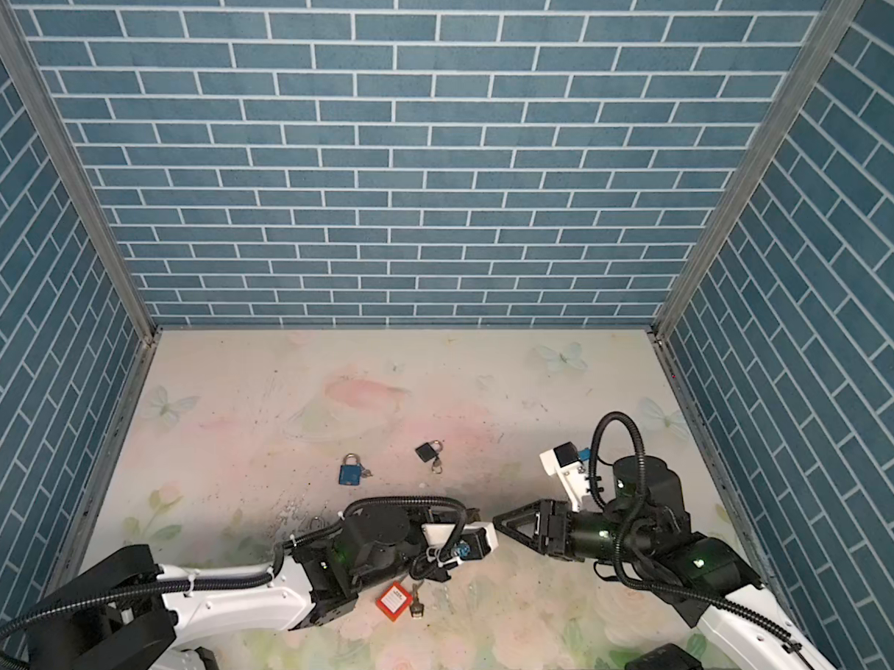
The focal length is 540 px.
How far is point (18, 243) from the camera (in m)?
0.836
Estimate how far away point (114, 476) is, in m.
1.001
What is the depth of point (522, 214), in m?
1.043
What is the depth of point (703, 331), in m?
1.133
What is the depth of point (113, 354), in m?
1.136
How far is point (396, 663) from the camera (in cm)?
79.8
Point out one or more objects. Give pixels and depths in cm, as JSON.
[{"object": "black padlock", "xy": [427, 451], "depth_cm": 101.9}, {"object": "red padlock", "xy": [394, 601], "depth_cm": 83.8}, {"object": "blue padlock", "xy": [349, 472], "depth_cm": 98.6}]
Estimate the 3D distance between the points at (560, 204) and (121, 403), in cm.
98.8
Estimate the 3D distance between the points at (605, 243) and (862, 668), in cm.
79.2
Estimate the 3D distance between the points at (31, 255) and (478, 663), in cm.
94.2
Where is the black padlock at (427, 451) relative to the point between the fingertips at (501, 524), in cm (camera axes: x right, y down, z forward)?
-8.0, -6.0, 28.1
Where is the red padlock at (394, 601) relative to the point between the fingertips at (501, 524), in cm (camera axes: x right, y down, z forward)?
-14.4, 14.7, 10.0
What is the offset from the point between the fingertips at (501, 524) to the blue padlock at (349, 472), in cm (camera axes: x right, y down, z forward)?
-22.3, -2.7, 24.8
